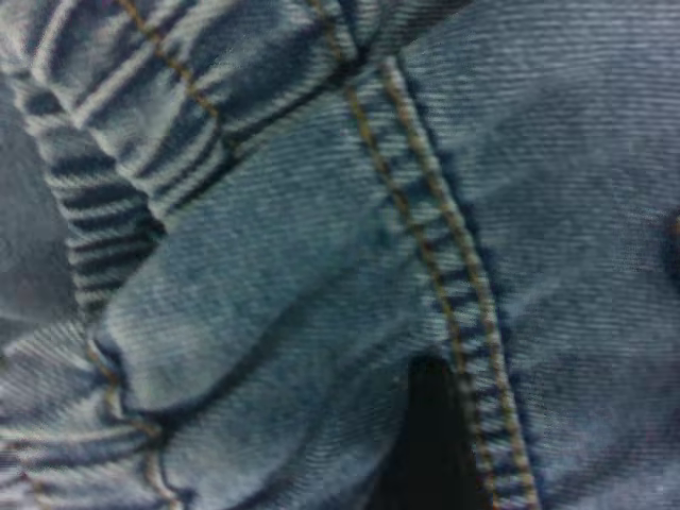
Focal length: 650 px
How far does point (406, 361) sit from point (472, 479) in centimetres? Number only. 3.8
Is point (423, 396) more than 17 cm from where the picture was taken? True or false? false
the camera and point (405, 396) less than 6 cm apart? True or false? false
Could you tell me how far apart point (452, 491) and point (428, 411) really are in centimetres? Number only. 2.2
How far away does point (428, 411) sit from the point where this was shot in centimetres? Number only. 10.4
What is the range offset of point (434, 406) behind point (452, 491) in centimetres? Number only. 2.3
